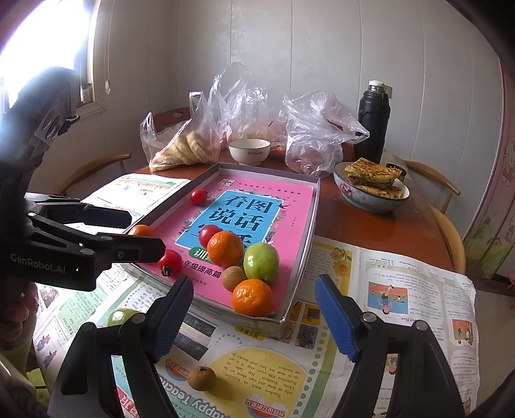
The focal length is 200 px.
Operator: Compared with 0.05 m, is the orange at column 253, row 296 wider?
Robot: no
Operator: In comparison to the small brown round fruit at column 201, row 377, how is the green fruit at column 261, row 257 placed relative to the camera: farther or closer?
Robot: farther
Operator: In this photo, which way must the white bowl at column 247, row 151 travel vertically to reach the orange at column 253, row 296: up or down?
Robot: down
